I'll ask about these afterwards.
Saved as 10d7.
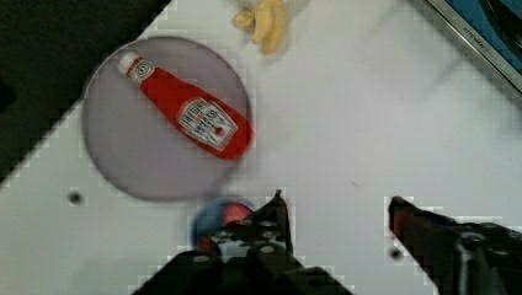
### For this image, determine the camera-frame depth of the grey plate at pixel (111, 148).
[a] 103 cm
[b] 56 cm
[b]

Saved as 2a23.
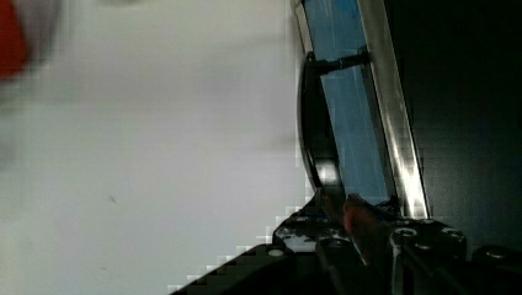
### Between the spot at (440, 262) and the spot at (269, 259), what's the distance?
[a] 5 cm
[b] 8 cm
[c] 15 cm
[a]

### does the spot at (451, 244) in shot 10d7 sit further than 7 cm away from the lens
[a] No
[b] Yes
[b]

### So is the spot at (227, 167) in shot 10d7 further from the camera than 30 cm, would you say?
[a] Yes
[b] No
[a]

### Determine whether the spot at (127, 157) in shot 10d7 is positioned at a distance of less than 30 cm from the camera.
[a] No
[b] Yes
[a]

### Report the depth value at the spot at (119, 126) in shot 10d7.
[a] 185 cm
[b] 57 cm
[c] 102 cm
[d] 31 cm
[b]

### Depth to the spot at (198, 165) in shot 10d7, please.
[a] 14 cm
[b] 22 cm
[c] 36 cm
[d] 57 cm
[d]

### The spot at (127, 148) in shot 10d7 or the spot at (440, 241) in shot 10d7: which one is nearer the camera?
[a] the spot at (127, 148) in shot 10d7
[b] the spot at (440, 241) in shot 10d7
[b]

